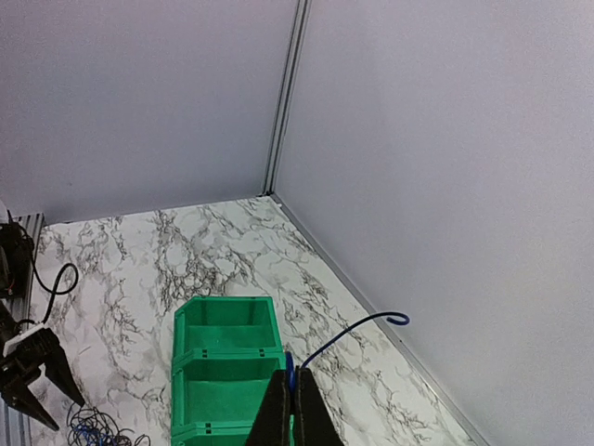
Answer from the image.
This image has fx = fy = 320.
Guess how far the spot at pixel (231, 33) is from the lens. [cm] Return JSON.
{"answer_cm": 73.1}
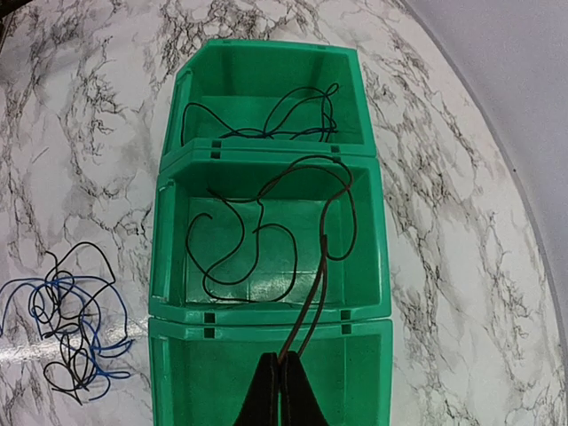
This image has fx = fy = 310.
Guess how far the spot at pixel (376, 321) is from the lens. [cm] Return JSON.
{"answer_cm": 19.1}
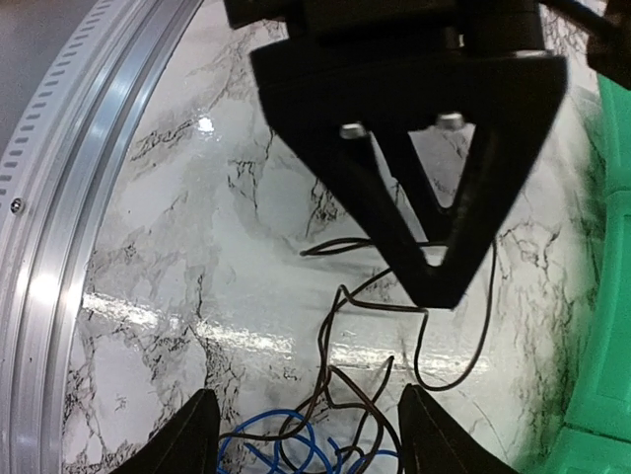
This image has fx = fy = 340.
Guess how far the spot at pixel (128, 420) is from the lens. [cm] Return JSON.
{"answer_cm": 12.9}
